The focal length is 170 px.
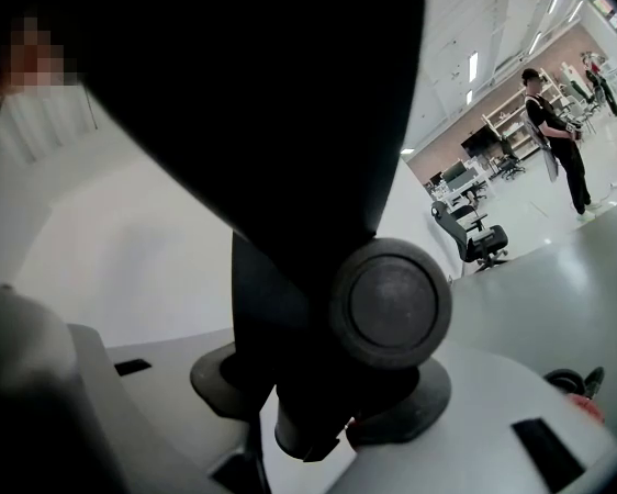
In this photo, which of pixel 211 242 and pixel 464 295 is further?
pixel 464 295

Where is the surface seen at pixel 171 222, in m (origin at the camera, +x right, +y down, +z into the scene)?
(-0.609, -0.102, 0.635)

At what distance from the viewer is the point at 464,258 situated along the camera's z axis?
4.652ft

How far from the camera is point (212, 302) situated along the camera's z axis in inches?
23.80

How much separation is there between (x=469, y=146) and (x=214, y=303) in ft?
23.831

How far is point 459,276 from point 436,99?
3984 mm

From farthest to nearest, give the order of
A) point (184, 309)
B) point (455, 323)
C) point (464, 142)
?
point (464, 142) > point (455, 323) > point (184, 309)

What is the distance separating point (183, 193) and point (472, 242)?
2.642 metres

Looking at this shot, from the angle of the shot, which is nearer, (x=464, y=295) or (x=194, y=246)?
(x=194, y=246)

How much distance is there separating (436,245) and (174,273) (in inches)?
87.77

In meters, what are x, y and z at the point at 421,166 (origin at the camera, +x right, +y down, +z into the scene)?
(4.270, -3.103, 5.122)

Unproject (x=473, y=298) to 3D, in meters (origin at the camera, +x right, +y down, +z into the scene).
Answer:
(1.456, 0.483, 1.045)

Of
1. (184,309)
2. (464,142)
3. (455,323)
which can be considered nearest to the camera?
(184,309)

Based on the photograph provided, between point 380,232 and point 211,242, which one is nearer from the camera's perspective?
point 211,242

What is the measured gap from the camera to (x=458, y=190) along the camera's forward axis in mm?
2908

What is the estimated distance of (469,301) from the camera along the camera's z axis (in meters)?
1.064

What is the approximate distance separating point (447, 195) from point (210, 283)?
4761 mm

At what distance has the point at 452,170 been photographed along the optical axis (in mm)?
2844

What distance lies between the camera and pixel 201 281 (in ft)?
2.015

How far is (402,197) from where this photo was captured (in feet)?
5.364

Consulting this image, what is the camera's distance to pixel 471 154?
3519 mm

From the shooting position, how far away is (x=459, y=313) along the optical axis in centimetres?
106.1

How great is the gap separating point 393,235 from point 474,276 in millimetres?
1076
